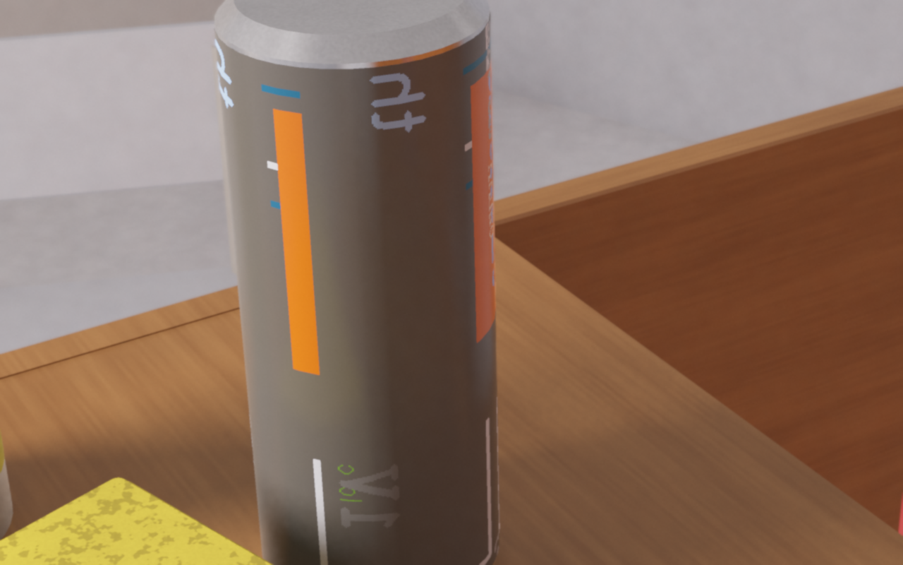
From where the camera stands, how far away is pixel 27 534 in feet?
1.25

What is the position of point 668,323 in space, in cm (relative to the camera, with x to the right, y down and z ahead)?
(7.1, 1.3, 63.1)

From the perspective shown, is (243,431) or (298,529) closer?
(298,529)

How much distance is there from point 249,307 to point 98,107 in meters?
2.39

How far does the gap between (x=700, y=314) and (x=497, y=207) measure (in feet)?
0.30

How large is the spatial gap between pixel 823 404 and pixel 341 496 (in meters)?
0.33

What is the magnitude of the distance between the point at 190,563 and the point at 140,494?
0.088 feet

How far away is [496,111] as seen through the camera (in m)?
4.51

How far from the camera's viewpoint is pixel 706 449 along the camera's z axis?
1.530 ft

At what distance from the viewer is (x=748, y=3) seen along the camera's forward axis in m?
4.11

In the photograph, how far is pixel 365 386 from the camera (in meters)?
0.38

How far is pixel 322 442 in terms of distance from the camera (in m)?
0.39

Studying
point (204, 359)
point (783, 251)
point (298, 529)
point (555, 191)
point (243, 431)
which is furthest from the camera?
point (783, 251)

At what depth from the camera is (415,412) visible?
1.258 feet

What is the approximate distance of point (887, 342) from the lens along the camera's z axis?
0.69 meters

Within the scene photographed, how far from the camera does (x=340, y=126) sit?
35.1 centimetres

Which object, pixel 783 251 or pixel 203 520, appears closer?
pixel 203 520

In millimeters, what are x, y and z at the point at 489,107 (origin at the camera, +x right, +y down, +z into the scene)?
(7, -34, 373)

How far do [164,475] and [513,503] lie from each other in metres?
0.09

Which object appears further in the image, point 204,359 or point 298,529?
point 204,359

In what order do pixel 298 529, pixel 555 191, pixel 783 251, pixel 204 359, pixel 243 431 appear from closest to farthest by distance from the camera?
pixel 298 529 < pixel 243 431 < pixel 204 359 < pixel 555 191 < pixel 783 251

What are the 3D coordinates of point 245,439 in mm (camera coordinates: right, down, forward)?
(-51, 39, 476)

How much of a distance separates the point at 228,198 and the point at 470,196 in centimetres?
245.5
